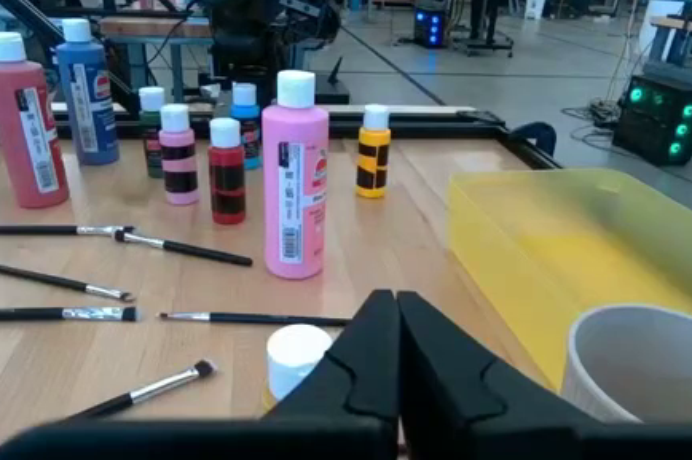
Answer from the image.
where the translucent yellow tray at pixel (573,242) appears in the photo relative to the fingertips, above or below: above
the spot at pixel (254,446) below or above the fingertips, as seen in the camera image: below
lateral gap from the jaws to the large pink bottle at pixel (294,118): left 5.1 cm
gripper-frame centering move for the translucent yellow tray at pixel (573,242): right 20.8 cm, down 13.9 cm
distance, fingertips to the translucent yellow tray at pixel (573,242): 45.0 cm
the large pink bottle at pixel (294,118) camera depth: 36.8 cm
